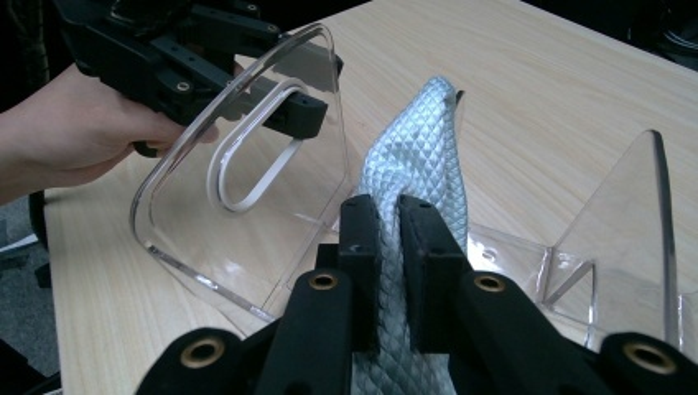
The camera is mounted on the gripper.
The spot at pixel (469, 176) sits 301 millimeters from the camera.
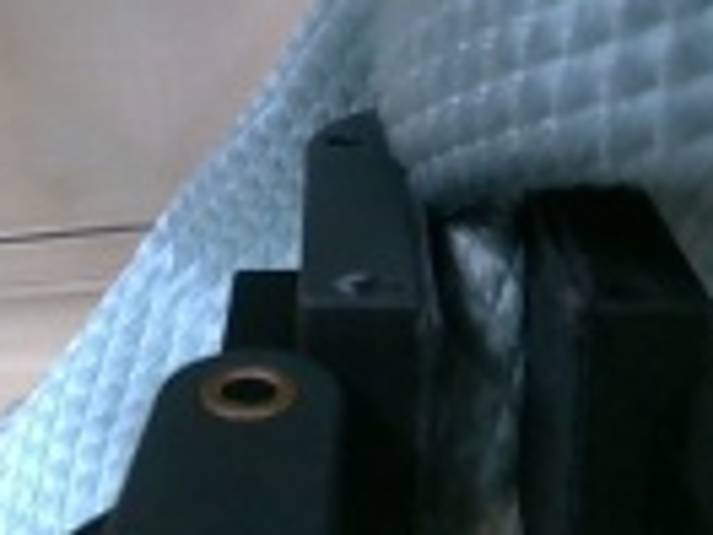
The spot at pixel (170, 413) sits 67 millimeters from the camera.
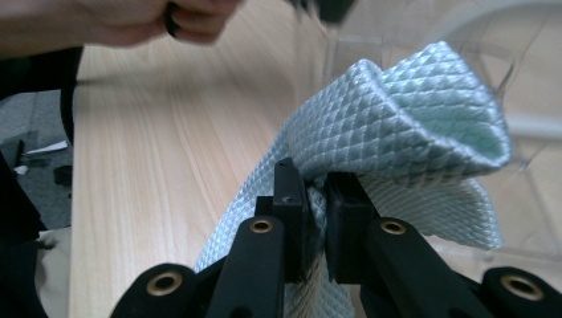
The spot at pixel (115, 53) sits 317 millimeters from the camera.
